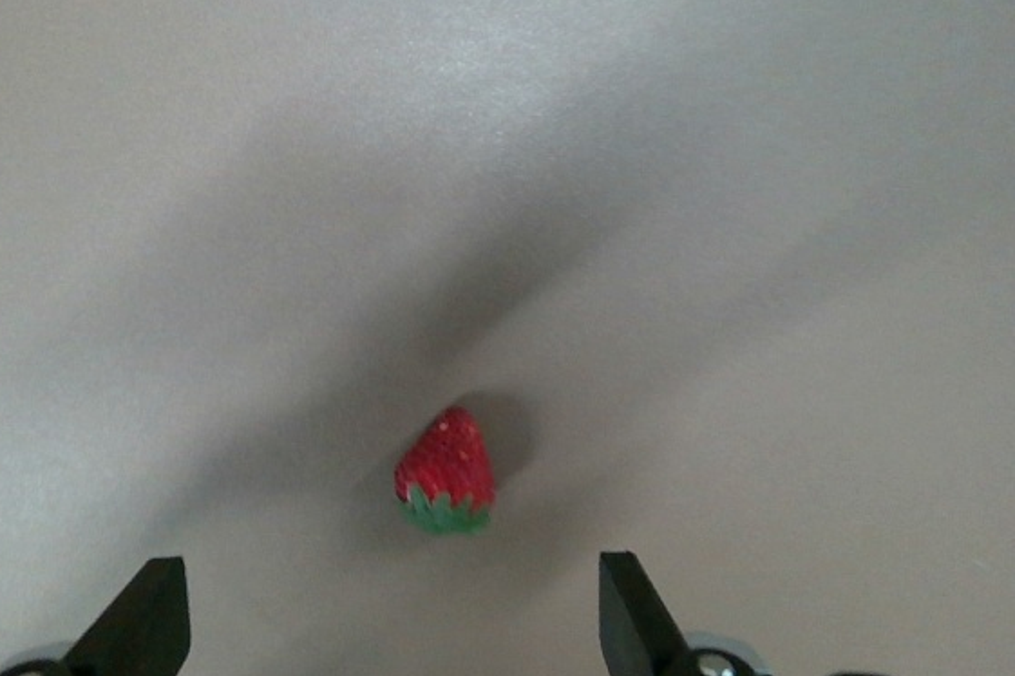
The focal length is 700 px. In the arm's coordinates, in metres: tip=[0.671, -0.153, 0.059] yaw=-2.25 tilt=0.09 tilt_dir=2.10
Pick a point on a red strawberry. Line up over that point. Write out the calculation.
Red strawberry: at (445, 488)
Spot straight below the gripper: (406, 487)
Gap right in the picture ≈ 0.012 m
Gap up in the picture ≈ 0.001 m
Picture right, in the arm's axes = (cos(yaw), sin(yaw)) = (cos(-2.25), sin(-2.25)) = (-0.628, -0.778)
Picture up, in the arm's axes = (-sin(yaw), cos(yaw)) = (0.778, -0.628)
Move = gap right * picture right + gap up * picture up = 0.012 * (-0.628, -0.778) + 0.001 * (0.778, -0.628) = (-0.007, -0.010) m
Goal = tip + move = (0.671, -0.153) + (-0.007, -0.010) = (0.664, -0.163) m
Length of the move = sqrt((-0.007)^2 + (-0.010)^2) = 0.012 m
Lined up already (within 0.02 m)? 0.012 < 0.02, so yes
